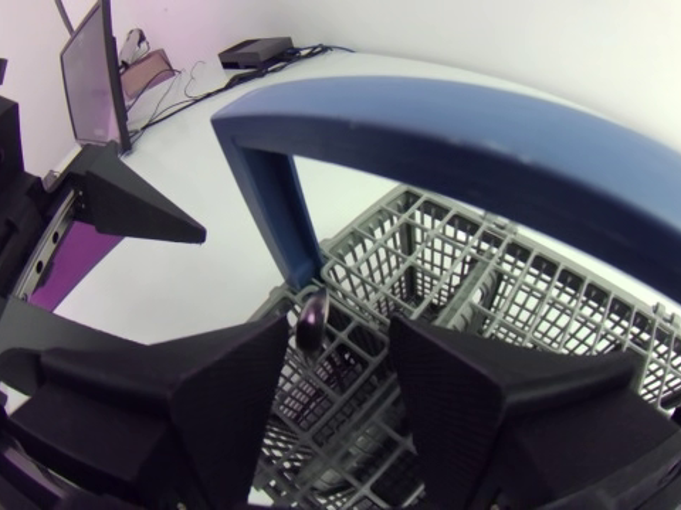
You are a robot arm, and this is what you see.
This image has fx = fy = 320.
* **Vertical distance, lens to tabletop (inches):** 9.2
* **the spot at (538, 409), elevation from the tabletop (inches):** 7.3
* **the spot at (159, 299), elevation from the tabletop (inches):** 0.0
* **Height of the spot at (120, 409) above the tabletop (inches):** 7.9
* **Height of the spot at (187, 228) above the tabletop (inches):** 5.4
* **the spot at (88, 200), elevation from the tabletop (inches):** 6.8
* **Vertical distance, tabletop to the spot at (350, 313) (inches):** 4.8
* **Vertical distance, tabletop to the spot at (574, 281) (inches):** 4.7
